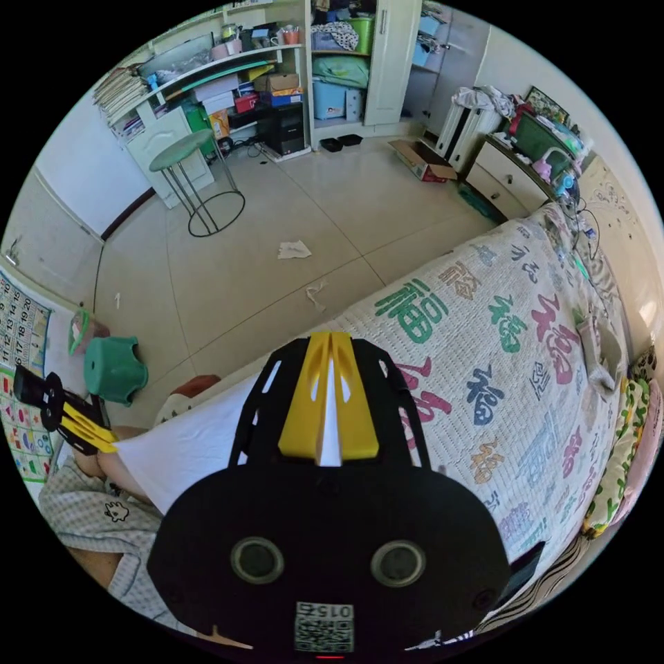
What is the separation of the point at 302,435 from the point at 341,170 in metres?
1.615

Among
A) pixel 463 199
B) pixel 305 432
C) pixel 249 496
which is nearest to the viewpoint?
pixel 249 496

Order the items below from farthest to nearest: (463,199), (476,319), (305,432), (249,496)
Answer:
(463,199) > (476,319) > (305,432) > (249,496)

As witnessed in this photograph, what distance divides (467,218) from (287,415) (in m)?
1.640

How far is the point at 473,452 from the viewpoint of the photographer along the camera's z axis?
24.5 cm

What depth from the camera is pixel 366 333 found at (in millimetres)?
298

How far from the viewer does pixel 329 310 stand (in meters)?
0.862

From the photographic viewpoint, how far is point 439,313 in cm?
31.3

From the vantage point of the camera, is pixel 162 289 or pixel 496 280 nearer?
pixel 496 280

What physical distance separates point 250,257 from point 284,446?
1.052m

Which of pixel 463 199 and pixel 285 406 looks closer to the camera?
pixel 285 406

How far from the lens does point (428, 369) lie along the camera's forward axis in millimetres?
286

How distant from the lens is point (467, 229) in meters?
1.020

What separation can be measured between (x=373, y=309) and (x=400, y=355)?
8.6 cm

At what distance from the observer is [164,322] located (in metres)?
0.834

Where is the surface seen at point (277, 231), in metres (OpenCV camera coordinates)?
(-0.296, -0.574, 0.964)

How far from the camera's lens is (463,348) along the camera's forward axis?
0.970ft

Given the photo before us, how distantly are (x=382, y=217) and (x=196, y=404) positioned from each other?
47.89 inches

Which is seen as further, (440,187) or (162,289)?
(440,187)

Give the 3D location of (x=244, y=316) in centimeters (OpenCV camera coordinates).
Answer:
(-39.9, -8.9, 84.8)

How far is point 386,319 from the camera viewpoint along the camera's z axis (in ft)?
1.004

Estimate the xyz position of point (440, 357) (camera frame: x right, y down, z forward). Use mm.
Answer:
(183, 36, 291)

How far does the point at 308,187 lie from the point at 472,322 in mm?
1272
